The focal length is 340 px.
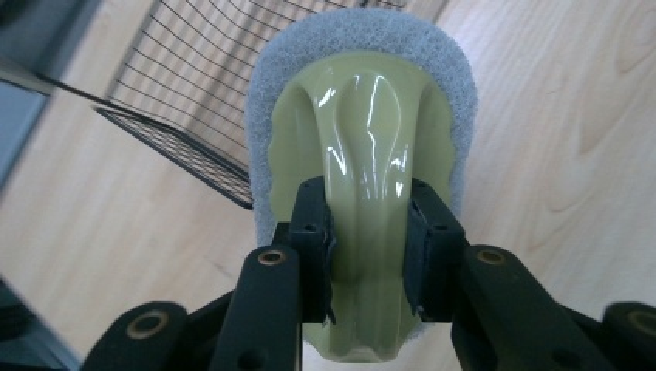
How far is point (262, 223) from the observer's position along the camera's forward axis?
13.3 centimetres

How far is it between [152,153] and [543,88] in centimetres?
32.9

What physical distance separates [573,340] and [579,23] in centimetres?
25.2

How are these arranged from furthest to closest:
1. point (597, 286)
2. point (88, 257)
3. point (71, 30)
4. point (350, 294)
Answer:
point (71, 30) → point (88, 257) → point (597, 286) → point (350, 294)

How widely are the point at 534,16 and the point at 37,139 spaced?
0.49m

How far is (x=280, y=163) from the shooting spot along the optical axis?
10.8cm

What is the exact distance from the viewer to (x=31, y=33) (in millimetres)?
1316

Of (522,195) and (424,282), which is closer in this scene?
(424,282)

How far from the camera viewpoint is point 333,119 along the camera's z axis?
0.09 metres

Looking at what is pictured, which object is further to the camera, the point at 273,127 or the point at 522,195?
the point at 522,195

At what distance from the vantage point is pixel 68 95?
36.3 cm

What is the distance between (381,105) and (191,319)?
0.210ft

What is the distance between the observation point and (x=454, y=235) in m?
0.07

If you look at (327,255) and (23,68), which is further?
(23,68)

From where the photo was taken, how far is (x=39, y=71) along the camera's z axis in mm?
1277

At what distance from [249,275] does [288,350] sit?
0.068 ft

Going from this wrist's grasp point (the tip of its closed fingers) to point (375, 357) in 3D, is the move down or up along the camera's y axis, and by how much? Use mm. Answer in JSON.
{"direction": "down", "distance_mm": 42}

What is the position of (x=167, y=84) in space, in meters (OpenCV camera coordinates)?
(-0.153, -0.097, 0.320)

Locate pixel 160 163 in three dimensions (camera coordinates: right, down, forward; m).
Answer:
(-0.159, -0.021, 0.315)

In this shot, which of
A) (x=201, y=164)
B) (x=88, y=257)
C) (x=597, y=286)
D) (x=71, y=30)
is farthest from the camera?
(x=71, y=30)

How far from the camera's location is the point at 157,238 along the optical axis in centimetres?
30.7

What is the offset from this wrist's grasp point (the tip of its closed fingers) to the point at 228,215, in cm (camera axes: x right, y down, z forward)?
(-9.5, 1.8, 17.3)

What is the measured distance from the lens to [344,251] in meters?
0.09

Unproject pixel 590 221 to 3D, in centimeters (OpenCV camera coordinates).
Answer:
(16.3, 2.2, 20.7)

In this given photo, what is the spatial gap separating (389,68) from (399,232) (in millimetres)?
43

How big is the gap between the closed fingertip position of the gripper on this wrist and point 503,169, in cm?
15.8

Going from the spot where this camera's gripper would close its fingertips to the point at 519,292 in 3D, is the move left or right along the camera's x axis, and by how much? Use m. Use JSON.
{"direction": "right", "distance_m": 0.025}
